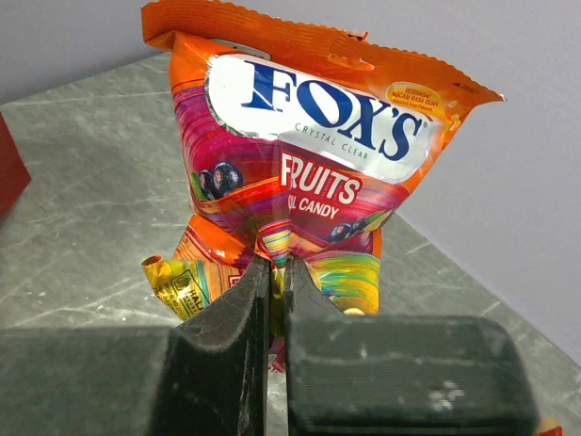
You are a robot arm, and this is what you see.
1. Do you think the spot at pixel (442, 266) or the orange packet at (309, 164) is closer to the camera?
The orange packet at (309, 164)
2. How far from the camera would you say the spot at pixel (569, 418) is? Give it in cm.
53.1cm
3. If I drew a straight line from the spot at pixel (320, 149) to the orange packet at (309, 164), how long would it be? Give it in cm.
0.6cm
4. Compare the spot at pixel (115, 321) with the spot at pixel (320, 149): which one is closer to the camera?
The spot at pixel (320, 149)
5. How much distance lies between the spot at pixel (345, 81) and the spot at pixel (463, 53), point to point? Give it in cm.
41.8cm
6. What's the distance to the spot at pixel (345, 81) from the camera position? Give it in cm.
13.2cm
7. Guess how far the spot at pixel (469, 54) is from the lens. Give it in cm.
45.9cm
